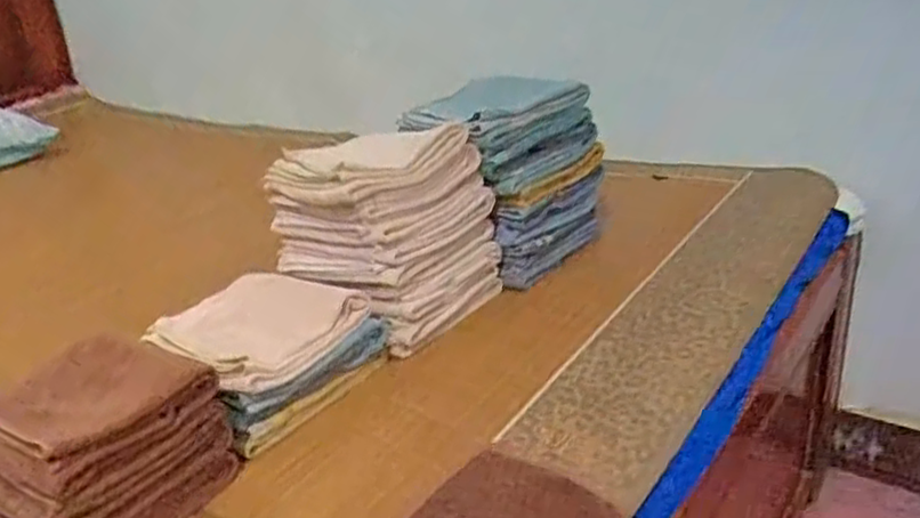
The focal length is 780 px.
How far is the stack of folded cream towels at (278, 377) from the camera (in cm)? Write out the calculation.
Endpoints: (223, 403), (369, 299)
Actual size ≈ 17.1 cm
Size in the image = √((369 - 223)² + (403 - 299)²) = 179 px
Depth = focal length × actual size / size in the image = 780 × 17.1 / 179 = 74.5 cm
